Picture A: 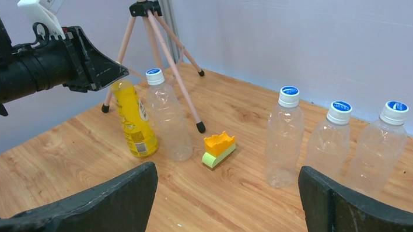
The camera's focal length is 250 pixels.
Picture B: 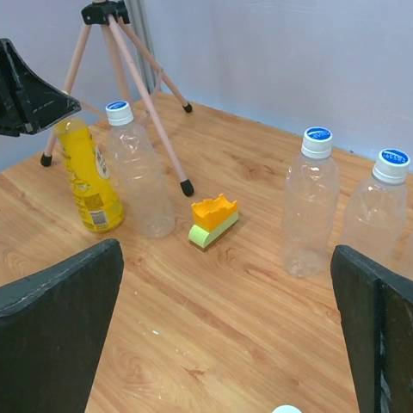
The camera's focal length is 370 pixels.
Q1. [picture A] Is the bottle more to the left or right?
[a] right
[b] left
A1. [a]

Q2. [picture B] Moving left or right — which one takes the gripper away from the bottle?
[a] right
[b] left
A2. [b]

